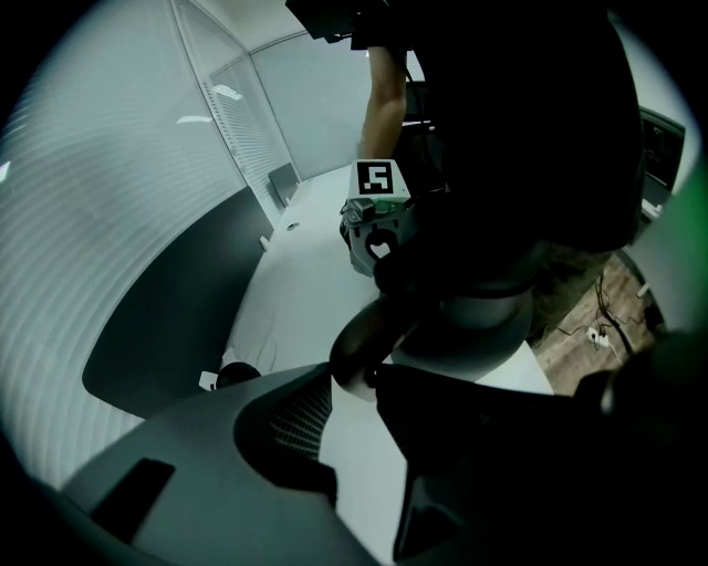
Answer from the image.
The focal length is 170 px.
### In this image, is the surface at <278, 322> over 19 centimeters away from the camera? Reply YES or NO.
YES

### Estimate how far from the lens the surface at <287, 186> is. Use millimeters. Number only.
1109

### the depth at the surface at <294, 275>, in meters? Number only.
0.47

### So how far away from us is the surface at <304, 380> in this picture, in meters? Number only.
0.07

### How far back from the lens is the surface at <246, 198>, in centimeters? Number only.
57

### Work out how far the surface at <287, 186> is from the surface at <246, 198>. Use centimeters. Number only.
67

